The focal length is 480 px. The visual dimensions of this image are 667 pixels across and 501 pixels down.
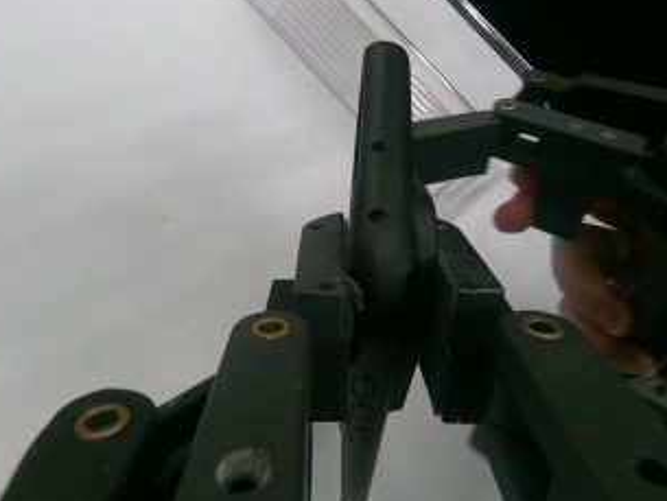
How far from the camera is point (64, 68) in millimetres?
269

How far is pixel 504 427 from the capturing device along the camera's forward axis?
0.074 meters

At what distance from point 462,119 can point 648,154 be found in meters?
0.063

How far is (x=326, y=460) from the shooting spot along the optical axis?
230 millimetres

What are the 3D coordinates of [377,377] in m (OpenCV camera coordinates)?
(0.009, 0.025, 0.095)

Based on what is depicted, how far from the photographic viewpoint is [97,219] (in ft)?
0.781

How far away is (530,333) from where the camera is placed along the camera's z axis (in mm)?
71

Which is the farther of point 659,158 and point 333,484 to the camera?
point 333,484

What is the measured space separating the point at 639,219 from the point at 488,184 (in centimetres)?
23.3

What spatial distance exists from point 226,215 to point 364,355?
19.4 cm

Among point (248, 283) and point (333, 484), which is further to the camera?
point (248, 283)

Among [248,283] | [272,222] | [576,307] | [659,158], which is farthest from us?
[272,222]

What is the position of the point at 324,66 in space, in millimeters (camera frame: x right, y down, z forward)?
(-7, -141, 362)

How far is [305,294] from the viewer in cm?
7.8

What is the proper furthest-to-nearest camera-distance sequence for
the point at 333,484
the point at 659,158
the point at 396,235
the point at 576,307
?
1. the point at 333,484
2. the point at 576,307
3. the point at 659,158
4. the point at 396,235

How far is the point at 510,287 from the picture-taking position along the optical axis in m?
0.341

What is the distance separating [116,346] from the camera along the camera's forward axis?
0.705 feet

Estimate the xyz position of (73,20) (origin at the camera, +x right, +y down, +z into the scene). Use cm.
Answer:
(-15.9, -14.1, 28.7)

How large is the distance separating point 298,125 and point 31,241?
178 mm

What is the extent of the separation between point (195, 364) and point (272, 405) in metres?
0.182

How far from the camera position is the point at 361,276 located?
3.46 inches

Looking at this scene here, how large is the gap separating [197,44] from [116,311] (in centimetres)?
19.5
